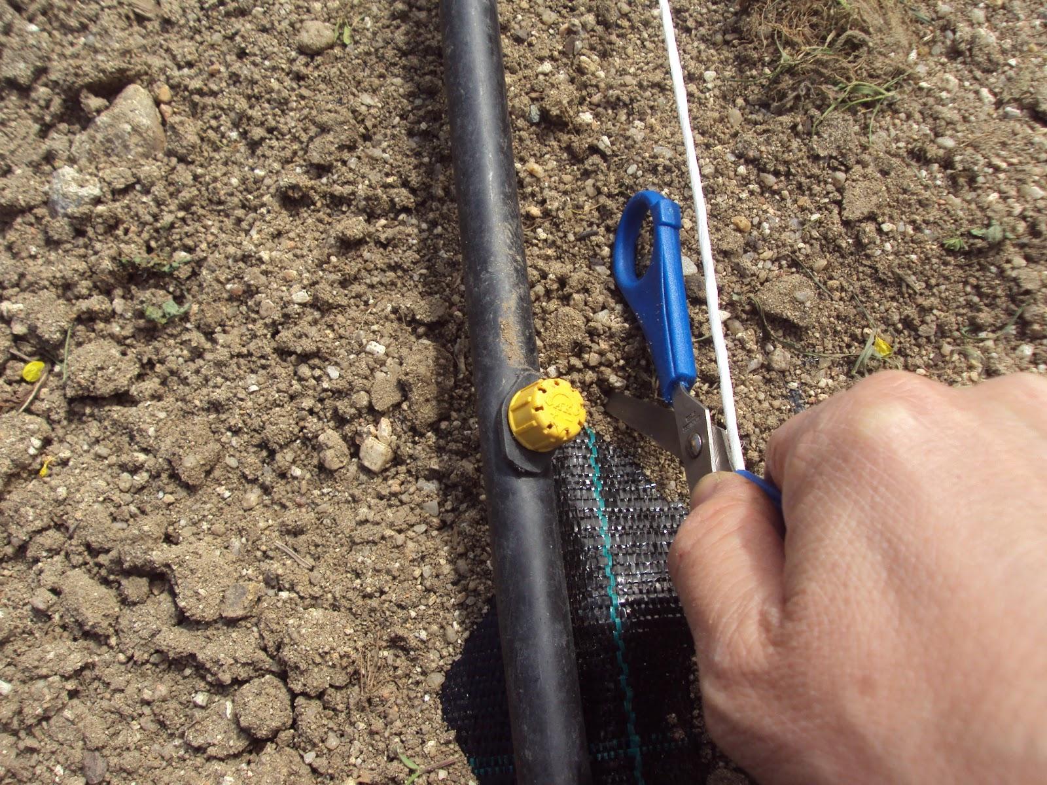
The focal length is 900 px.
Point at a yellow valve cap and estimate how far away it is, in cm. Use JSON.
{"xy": [547, 415], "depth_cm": 25.3}
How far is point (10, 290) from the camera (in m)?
0.326
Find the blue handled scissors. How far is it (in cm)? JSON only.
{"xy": [668, 348], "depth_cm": 28.5}
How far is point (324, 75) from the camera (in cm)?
34.1
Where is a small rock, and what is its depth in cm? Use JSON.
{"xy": [123, 130], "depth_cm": 33.2}
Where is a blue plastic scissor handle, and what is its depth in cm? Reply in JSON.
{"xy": [657, 287], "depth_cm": 29.4}
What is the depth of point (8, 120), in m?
0.341
